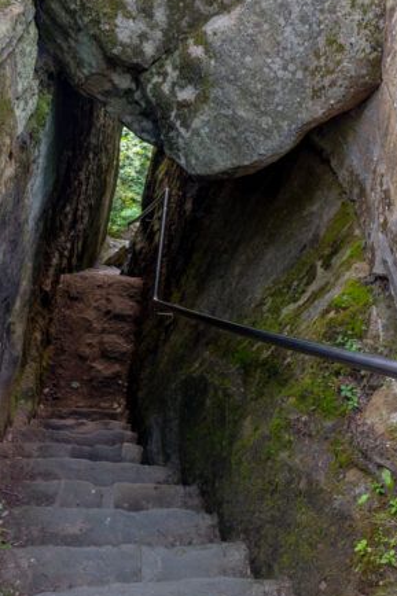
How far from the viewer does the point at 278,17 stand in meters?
3.36

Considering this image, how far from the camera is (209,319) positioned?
374cm

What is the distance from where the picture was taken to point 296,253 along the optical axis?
13.0 feet

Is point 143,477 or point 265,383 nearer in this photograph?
point 265,383

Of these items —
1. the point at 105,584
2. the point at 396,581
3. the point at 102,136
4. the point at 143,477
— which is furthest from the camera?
the point at 102,136

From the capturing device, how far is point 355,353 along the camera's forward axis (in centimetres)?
207

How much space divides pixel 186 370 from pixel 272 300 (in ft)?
3.19

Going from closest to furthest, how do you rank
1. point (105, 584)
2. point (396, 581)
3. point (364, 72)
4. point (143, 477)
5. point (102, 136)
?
point (396, 581)
point (105, 584)
point (364, 72)
point (143, 477)
point (102, 136)

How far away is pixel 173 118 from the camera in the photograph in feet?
12.3

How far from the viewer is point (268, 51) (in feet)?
11.2

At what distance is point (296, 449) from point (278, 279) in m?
1.33

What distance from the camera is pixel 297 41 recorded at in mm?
3382

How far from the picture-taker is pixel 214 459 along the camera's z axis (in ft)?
12.1

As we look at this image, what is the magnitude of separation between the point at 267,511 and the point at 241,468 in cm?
37

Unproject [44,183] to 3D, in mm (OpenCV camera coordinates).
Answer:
(-1062, -791, 4885)

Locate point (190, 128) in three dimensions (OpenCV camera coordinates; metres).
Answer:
(-0.04, -0.89, 3.71)

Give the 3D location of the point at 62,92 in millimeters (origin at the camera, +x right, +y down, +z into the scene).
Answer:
(-945, -1427, 4893)

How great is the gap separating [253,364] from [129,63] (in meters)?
1.70

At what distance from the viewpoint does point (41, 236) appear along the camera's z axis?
5.32 metres

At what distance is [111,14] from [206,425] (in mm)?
2217

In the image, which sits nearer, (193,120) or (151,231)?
(193,120)

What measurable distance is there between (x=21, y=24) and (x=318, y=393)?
2.21 metres

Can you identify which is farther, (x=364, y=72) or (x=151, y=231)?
(x=151, y=231)
